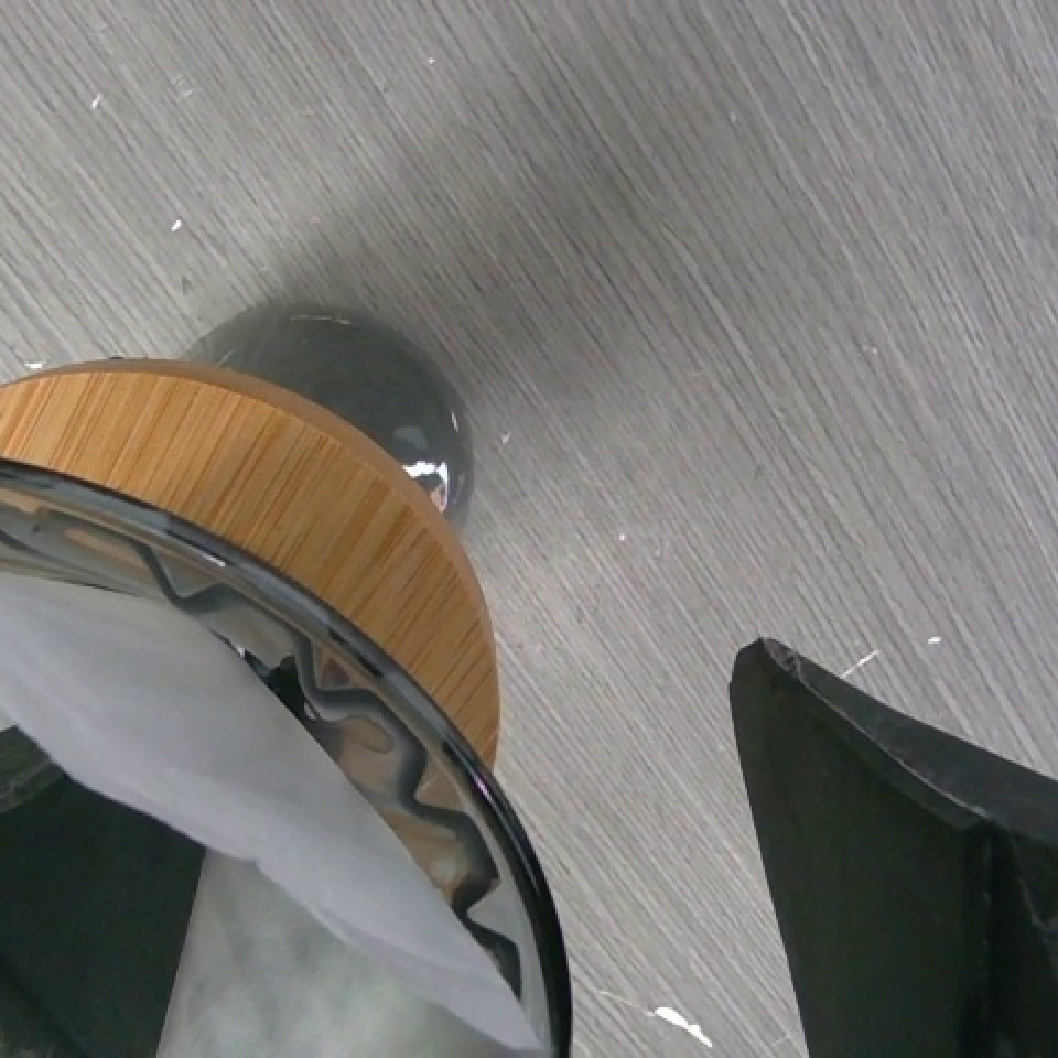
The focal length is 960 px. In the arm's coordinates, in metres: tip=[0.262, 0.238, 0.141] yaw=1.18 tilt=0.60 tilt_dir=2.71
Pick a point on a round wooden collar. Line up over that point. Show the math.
Round wooden collar: pixel (177, 430)
Spot straight below the gripper: (480, 656)
Gap right in the image ≈ -0.039 m
Gap up in the image ≈ 0.039 m
Image right, in the arm's axes = (cos(yaw), sin(yaw)) = (cos(1.18), sin(1.18)) = (0.381, 0.925)
Image up, in the arm's axes = (-sin(yaw), cos(yaw)) = (-0.925, 0.381)
Move = gap right × image right + gap up × image up = -0.039 × (0.381, 0.925) + 0.039 × (-0.925, 0.381) = (-0.051, -0.021) m
New position = tip + move = (0.262, 0.238) + (-0.051, -0.021) = (0.211, 0.217) m
Length of the move = √((-0.051)² + (-0.021)²) = 0.055 m
Lined up before the move (within 0.02 m)? 0.055 ≥ 0.02, so no
